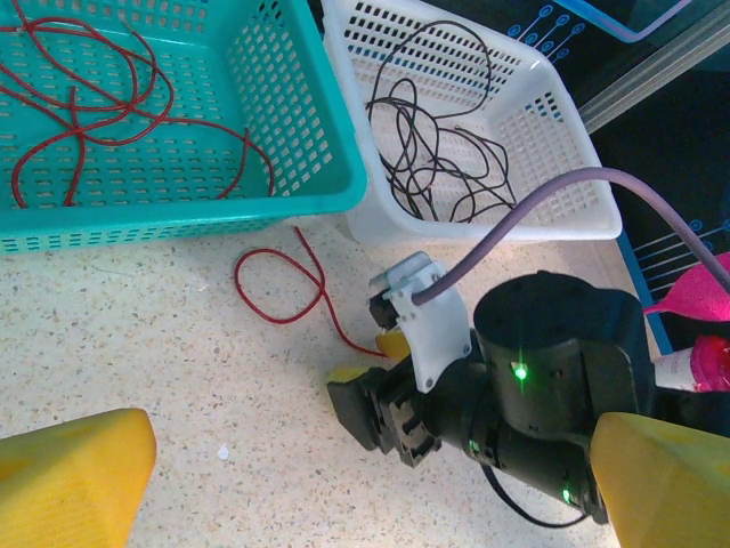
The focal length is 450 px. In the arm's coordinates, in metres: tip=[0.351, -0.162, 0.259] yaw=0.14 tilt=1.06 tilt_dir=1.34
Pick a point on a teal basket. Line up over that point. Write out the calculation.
Teal basket: pixel (246, 65)
Where the gripper would land: (164, 476)
Offset right in the picture ≈ -0.006 m, ignoring height (the point only appears right of the landing spot because of the viewpoint)
Offset up in the picture ≈ 0.330 m
Picture right, in the arm's axes = (cos(yaw), sin(yaw)) = (cos(0.14), sin(0.14)) = (0.990, 0.140)
Picture up, in the arm's axes = (-sin(yaw), cos(yaw)) = (-0.140, 0.990)
Move = offset right × picture right + offset up × picture up = -0.006 × (0.990, 0.140) + 0.330 × (-0.140, 0.990) = (-0.052, 0.326) m
New position = tip + move = (0.351, -0.162) + (-0.052, 0.326) = (0.299, 0.164) m
Distance to move = √((-0.052)² + 0.326²) = 0.330 m
Lined up before moving (within 0.02 m)? 0.330 ≥ 0.02, so no
